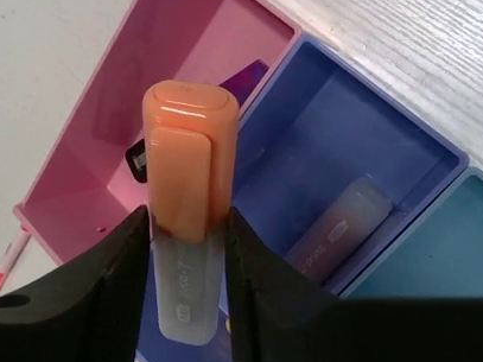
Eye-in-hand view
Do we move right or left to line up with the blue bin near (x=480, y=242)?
Hmm, right.
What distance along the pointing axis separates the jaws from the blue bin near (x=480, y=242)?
28 millimetres in the pointing direction.
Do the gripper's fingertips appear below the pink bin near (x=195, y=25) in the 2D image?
Yes.
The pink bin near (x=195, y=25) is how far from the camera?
The pink bin near (x=195, y=25) sits about 256 millimetres away.
